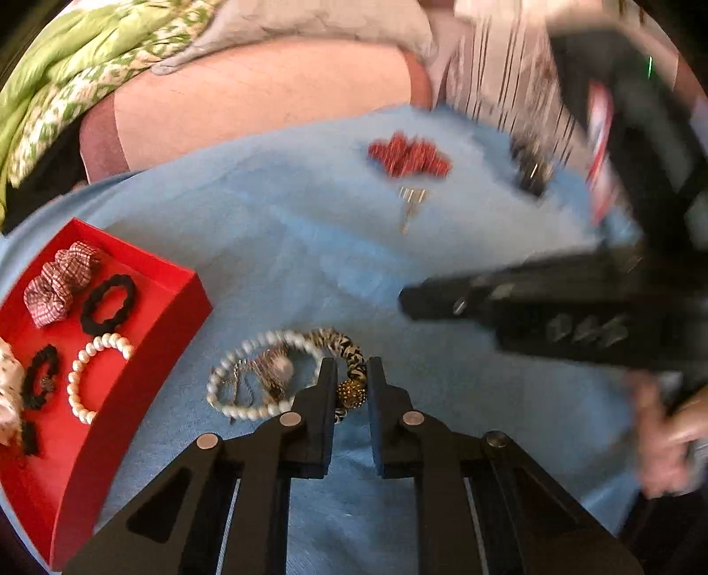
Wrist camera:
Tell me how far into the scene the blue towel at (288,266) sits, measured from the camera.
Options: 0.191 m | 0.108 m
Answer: 0.191 m
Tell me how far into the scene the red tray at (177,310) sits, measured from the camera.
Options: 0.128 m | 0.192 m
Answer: 0.128 m
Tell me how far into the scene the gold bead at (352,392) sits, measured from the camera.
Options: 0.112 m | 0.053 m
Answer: 0.112 m
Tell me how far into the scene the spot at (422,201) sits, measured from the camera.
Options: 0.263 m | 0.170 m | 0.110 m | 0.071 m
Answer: 0.263 m
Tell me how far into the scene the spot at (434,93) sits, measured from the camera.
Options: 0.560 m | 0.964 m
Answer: 0.560 m
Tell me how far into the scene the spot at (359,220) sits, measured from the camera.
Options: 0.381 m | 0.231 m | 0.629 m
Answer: 0.231 m
